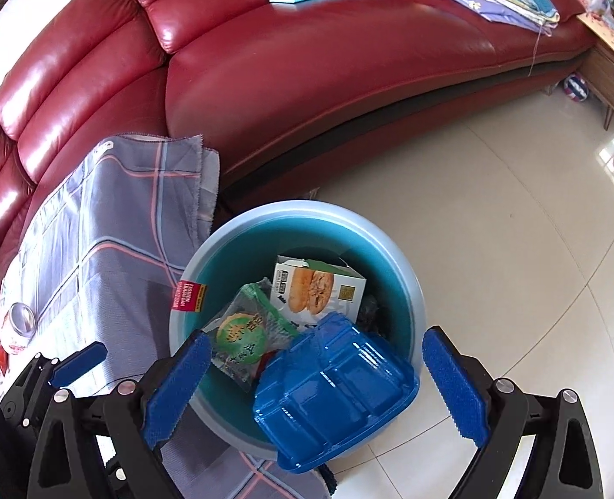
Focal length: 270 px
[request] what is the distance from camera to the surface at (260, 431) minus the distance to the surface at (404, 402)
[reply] 61 mm
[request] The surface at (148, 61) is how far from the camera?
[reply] 570 mm
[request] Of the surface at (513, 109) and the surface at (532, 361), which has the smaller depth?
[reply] the surface at (532, 361)
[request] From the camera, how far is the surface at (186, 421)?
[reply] 208 mm
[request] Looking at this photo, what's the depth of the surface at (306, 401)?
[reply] 149 mm
